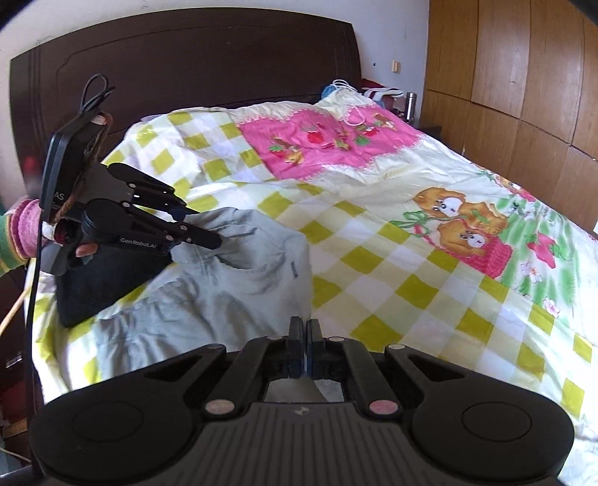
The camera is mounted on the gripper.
[request] Depth-wise, the surface at [378, 132] or the surface at [109, 244]: which comes first?
[reply] The surface at [109, 244]
[request] Find the bed. Give the pixel, then the depth in m.
[reply] [373, 231], 0.522 metres
[request] So how far away from us is the dark garment in this picture?
[reply] 0.367 metres
[request] does the checked quilt at [392, 269] exceed 0.2 metres in distance from the camera
[reply] Yes
